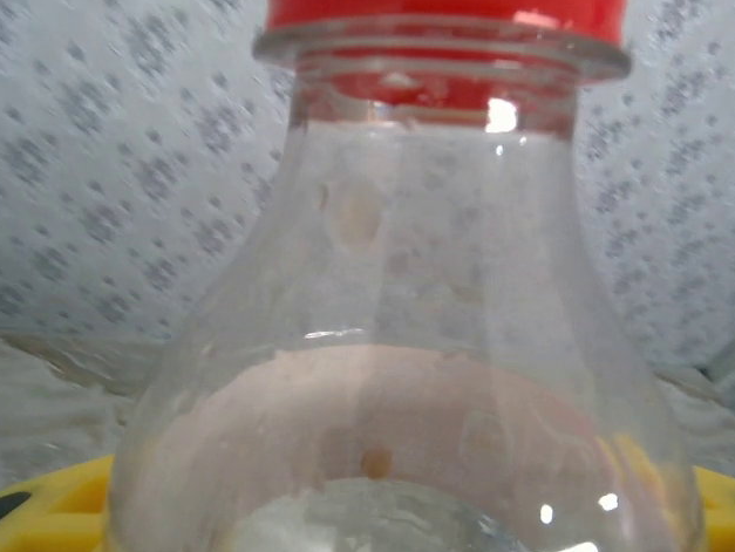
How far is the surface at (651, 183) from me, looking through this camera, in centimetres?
55.3 cm
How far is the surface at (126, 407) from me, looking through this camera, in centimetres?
51.9 cm
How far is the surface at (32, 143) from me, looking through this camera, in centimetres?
43.0 cm
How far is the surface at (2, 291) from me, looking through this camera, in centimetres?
53.7 cm
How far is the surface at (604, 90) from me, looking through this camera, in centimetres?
46.6 cm
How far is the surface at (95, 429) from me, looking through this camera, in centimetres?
49.3 cm
